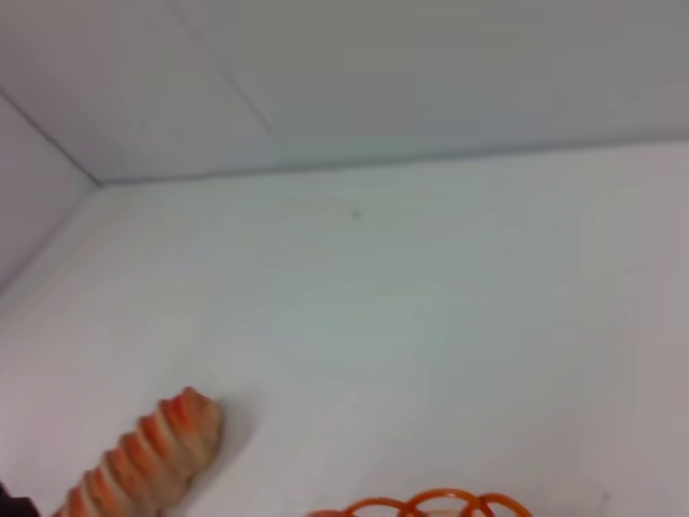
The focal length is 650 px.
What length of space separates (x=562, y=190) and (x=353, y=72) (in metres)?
0.17

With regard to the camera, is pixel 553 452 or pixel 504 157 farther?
pixel 504 157

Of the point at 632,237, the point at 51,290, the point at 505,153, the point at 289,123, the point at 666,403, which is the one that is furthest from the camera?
the point at 51,290

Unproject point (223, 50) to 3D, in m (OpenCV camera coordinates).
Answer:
(-0.104, -0.171, 0.534)

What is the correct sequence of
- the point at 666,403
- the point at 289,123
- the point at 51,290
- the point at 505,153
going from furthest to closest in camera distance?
the point at 51,290, the point at 289,123, the point at 505,153, the point at 666,403

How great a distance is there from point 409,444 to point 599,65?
0.795 ft

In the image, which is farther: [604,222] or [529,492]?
[604,222]

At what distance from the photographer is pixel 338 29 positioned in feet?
1.49

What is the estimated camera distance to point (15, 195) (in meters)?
0.84

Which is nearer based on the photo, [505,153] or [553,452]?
[553,452]

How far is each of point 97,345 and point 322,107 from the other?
30.8 cm

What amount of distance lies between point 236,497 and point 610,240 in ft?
0.88

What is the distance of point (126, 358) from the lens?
0.57m

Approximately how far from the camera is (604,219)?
0.39m

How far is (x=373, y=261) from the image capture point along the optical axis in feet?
1.56

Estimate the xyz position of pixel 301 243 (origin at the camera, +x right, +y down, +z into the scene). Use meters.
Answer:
(-0.041, -0.013, 0.544)

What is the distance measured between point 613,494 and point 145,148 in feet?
2.06

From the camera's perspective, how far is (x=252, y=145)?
2.083ft

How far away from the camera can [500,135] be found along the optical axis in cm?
46.4

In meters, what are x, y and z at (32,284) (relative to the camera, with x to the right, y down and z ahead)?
(-0.388, 0.031, 0.801)

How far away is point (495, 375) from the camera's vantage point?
1.166 ft

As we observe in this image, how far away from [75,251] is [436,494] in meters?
0.62

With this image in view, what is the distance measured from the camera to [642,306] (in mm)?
335
